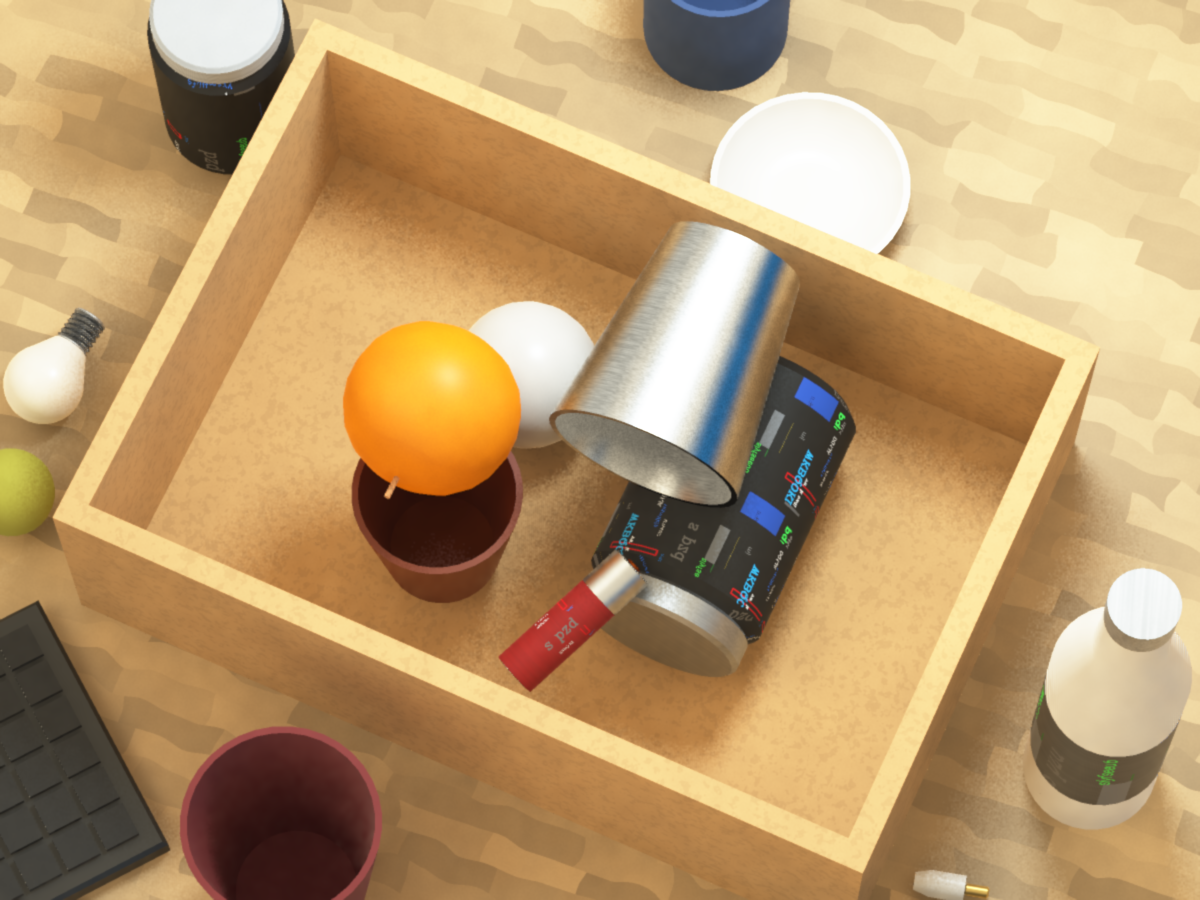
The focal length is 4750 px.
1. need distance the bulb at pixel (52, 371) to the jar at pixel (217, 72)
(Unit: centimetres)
16
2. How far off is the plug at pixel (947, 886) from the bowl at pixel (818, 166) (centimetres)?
35
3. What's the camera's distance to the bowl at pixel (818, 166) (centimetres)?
223
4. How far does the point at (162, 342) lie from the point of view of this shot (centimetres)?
207
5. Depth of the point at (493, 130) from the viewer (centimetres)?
212
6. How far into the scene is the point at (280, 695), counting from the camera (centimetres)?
214
